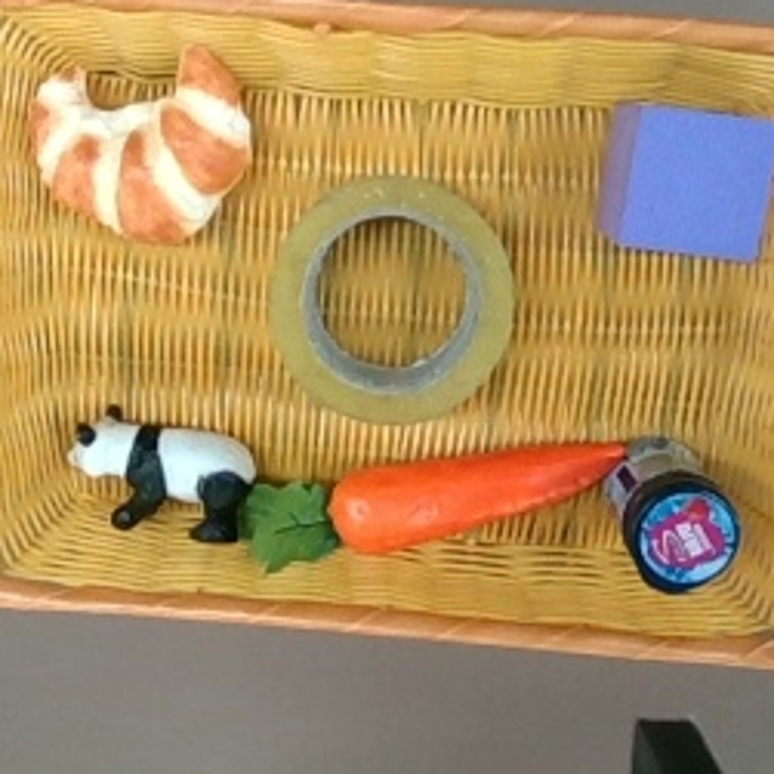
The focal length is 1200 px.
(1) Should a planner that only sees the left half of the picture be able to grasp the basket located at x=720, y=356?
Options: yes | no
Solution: no
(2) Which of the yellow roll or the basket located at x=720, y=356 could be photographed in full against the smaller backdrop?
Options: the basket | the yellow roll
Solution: the yellow roll
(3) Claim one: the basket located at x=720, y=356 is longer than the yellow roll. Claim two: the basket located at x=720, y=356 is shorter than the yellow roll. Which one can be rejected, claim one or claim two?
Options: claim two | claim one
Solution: claim two
